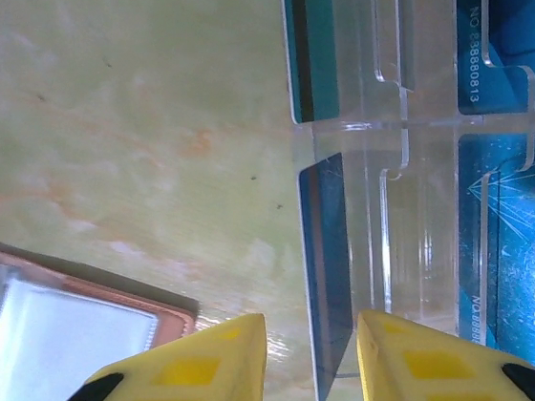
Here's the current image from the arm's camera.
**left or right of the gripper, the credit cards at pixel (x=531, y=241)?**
right

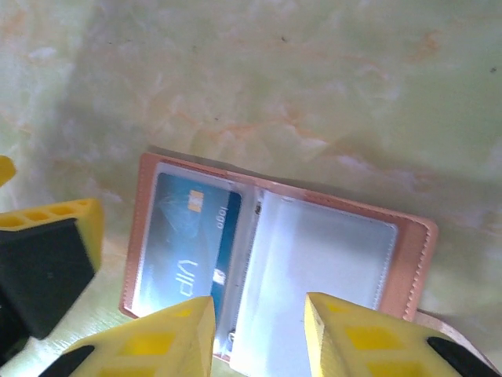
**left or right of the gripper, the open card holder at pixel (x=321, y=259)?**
right

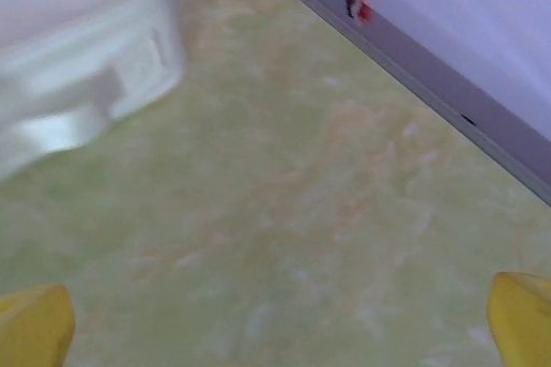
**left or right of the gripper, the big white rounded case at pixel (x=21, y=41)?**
left

